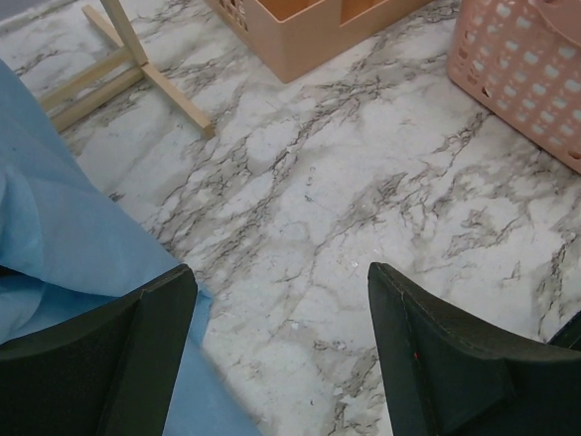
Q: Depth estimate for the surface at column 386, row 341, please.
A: Somewhere near 120 millimeters.
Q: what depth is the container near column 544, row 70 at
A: I'd say 349 millimeters.
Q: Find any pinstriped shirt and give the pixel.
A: I don't see any pinstriped shirt in this image.
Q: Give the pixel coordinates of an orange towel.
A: I can't tell, because I don't see any orange towel.
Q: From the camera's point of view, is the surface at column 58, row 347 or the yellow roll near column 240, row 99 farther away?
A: I can't spot any yellow roll.
